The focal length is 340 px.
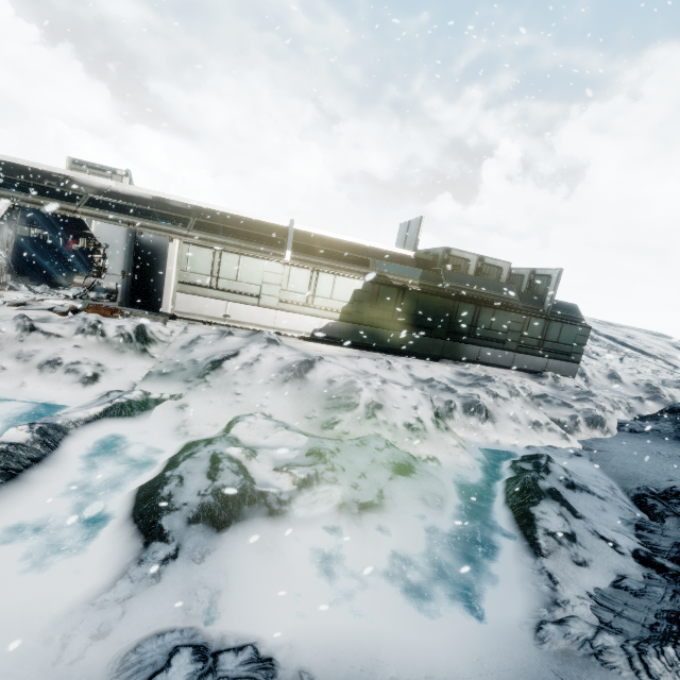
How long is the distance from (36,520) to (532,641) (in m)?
6.28

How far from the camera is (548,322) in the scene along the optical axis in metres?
15.4

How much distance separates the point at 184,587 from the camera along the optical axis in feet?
12.1

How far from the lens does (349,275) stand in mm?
13336

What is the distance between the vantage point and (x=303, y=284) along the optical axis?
13.1 metres

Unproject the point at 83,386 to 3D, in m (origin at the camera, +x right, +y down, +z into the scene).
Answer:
(-5.70, 1.03, 7.55)

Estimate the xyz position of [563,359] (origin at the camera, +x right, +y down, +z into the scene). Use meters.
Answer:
(10.52, 0.93, 16.00)

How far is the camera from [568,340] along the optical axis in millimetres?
15836

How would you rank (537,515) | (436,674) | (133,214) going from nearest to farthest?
(436,674) → (537,515) → (133,214)

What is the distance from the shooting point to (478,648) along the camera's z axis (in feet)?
12.4

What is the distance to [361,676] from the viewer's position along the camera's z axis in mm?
3215

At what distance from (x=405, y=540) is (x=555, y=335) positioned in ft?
46.1

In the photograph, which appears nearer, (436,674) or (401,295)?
(436,674)

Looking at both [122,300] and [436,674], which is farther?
[122,300]

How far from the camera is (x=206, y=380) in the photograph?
8.56 m

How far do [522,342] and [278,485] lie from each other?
13.8 meters

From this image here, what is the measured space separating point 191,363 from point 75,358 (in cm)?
253

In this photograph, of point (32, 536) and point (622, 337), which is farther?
point (622, 337)

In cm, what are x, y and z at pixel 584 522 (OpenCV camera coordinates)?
(438, 326, 608)

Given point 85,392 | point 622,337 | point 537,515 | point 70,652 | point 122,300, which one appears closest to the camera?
point 70,652

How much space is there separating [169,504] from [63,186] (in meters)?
14.2

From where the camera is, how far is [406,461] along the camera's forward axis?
710cm

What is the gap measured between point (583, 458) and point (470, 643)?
8.03m
